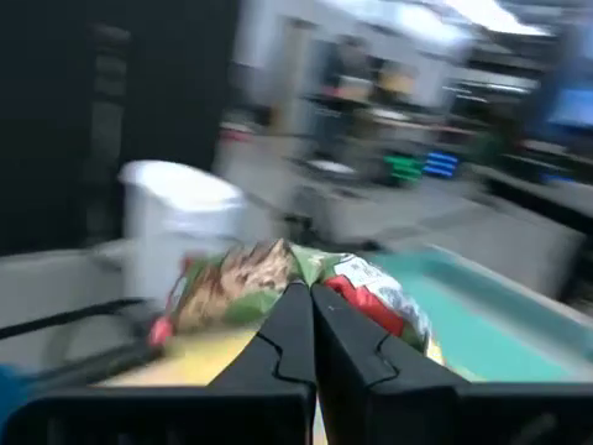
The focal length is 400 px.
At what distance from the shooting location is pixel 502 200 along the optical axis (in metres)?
1.144

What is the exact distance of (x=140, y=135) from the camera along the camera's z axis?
6.648 feet

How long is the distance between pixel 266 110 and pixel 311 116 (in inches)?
21.87

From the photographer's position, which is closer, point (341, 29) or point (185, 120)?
point (185, 120)

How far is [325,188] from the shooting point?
4.265m

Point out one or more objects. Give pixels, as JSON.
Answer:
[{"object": "bar", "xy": [283, 283]}]

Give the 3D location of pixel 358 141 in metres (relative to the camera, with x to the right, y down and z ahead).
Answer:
(0.717, -0.941, 4.744)

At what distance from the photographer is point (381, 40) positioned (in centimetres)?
444.5

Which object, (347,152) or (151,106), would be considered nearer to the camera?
(151,106)

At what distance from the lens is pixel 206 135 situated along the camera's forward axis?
2326mm

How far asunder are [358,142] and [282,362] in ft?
15.874

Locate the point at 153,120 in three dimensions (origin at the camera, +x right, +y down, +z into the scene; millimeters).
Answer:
(-748, -533, 2046)

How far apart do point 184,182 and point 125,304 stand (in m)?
0.641

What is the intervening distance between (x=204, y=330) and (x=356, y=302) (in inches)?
1.93

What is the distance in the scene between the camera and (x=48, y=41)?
160.4 centimetres

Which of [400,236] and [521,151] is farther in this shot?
[400,236]

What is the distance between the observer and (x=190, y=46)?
6.772 ft

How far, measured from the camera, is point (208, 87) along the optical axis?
2220mm
